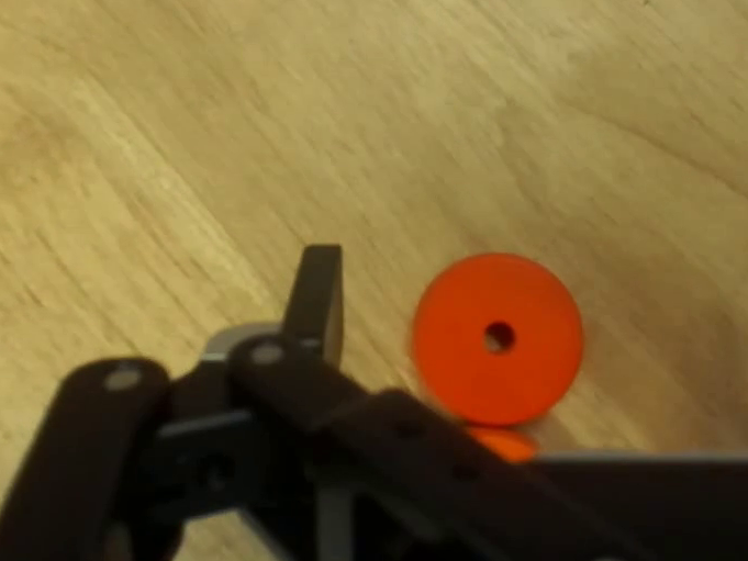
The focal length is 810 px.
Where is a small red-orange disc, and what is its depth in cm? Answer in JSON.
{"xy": [495, 333], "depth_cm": 17.9}
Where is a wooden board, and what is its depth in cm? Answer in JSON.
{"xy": [144, 31], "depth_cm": 18.8}
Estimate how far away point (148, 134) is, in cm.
18.6
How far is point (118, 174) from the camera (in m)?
0.185
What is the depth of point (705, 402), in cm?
18.2
